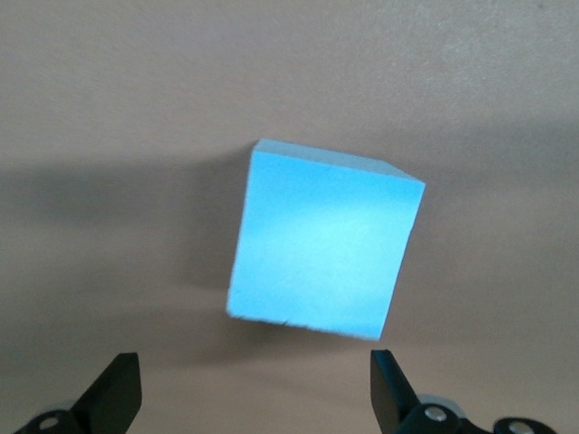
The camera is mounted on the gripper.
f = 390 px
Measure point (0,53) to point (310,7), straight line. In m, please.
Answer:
0.135 m
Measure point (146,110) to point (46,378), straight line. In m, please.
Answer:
0.157 m
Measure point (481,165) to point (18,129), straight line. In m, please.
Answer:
0.212 m
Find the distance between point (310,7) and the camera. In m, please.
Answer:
0.163 m
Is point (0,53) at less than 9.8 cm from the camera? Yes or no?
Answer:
no
